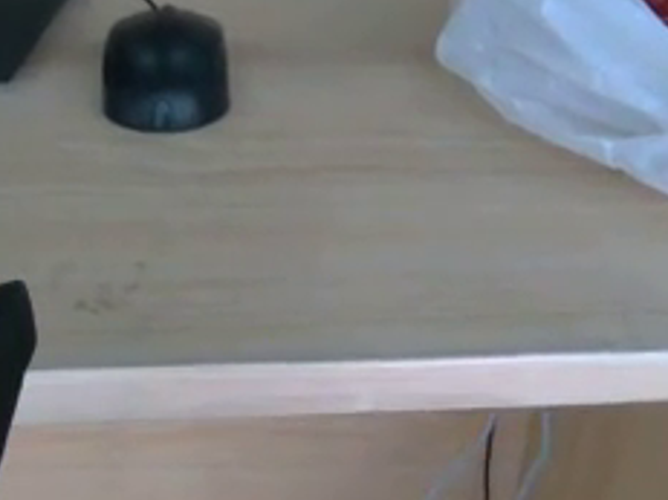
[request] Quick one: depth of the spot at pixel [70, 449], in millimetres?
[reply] approximately 860 mm
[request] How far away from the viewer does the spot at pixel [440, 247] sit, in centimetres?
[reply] approximately 29.9 cm
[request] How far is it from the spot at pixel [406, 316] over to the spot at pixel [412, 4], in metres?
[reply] approximately 0.283 m
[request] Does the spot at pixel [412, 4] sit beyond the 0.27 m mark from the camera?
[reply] yes
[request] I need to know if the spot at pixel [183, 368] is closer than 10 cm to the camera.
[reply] no
